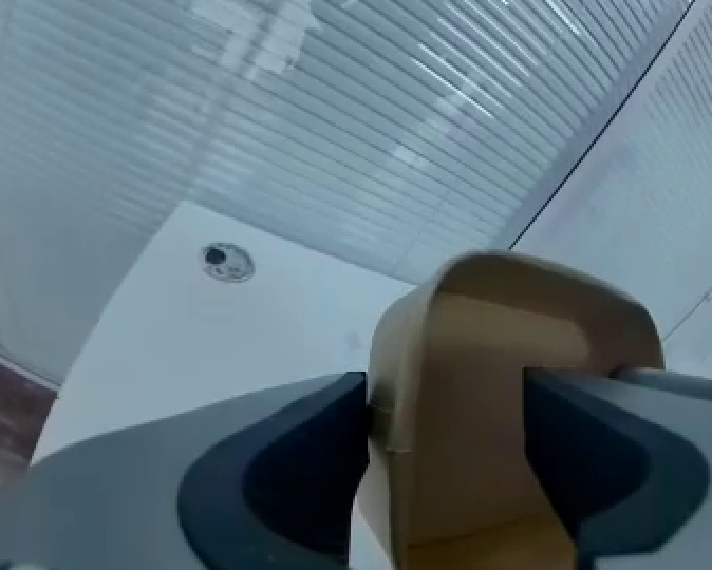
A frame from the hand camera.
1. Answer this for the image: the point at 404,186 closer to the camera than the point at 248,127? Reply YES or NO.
NO
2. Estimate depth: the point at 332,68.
13.8 inches
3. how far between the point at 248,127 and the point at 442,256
15.2 inches
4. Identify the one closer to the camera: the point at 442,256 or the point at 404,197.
the point at 404,197
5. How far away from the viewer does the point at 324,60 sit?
13.5 inches
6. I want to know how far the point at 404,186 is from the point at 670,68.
21.8 inches
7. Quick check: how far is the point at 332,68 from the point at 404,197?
8.6 inches
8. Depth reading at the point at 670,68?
11.9 inches
